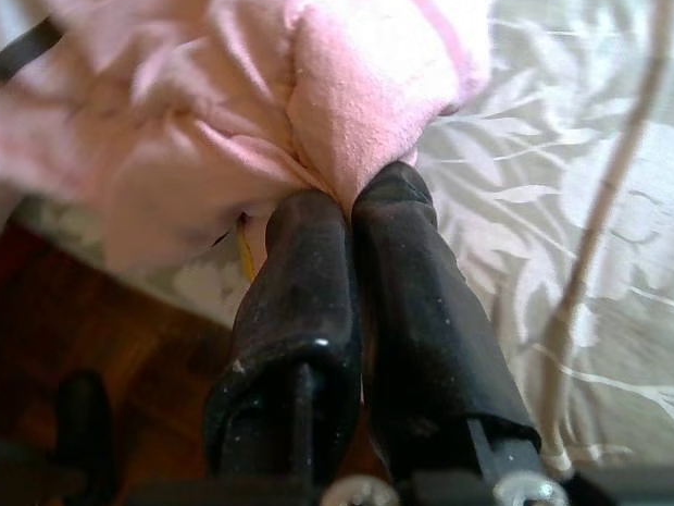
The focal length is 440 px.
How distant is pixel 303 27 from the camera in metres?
0.080

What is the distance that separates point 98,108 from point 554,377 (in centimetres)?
29.5

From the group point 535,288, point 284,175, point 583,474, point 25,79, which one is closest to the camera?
point 583,474

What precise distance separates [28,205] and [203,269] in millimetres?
114

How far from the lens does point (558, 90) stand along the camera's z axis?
261 mm

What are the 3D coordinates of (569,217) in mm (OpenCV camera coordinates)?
(138, -21, 256)

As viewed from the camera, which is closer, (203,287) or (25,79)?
(25,79)

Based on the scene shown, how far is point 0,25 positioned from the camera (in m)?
0.203

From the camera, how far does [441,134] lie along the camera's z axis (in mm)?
255

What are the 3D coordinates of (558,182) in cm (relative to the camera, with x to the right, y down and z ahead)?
(13.2, -4.2, 25.6)

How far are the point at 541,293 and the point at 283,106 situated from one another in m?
0.220

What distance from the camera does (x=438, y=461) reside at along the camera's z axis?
0.075 m

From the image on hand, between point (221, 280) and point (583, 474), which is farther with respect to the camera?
point (221, 280)

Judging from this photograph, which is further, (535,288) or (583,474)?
(535,288)

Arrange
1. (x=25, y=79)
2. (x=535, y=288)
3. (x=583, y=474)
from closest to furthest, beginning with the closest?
(x=583, y=474), (x=25, y=79), (x=535, y=288)

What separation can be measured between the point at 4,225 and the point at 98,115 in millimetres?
113

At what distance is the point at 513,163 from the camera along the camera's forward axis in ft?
0.838

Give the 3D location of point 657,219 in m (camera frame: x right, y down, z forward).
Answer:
(0.194, -0.020, 0.259)

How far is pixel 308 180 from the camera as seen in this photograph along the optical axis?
8.4 cm

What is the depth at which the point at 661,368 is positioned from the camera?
0.256m

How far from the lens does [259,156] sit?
9.1 centimetres

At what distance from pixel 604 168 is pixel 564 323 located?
0.097m
